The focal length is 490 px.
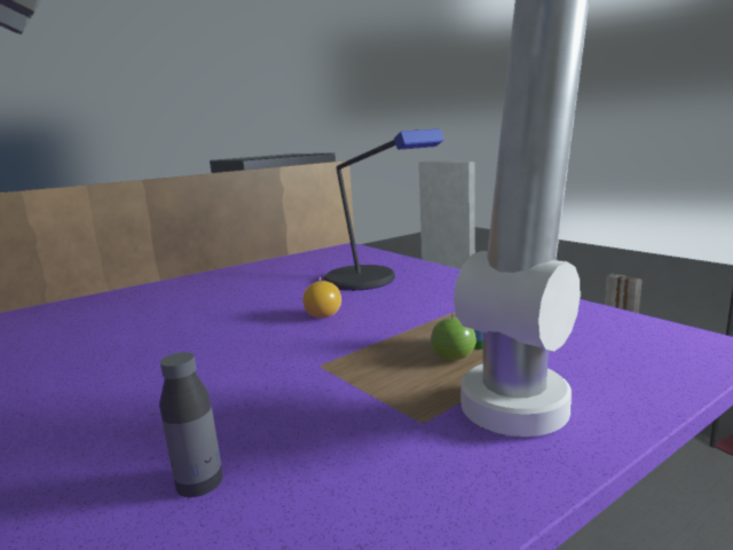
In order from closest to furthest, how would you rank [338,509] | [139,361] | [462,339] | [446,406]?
[338,509] → [446,406] → [462,339] → [139,361]

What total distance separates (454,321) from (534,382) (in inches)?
7.24

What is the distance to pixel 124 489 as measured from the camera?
0.486 m

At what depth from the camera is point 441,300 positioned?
0.975 m

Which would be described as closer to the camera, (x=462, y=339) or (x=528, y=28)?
(x=528, y=28)

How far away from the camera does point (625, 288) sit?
2.447 meters

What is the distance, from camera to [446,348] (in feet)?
2.263

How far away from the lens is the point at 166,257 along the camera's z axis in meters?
1.264

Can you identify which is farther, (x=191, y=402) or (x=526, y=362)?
(x=526, y=362)

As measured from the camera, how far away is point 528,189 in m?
0.495

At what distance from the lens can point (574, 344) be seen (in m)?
0.743

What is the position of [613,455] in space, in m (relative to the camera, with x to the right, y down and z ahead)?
(0.247, 0.181, 0.490)

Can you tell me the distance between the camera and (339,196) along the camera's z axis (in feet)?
4.994

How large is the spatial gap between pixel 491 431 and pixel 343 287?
589mm

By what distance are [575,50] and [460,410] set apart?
408 mm

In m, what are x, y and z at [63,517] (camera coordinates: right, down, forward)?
(-0.282, 0.225, 0.455)

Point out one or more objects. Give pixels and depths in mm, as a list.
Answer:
- bottle (189, 427): 451 mm

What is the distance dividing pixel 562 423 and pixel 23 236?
1.146 meters
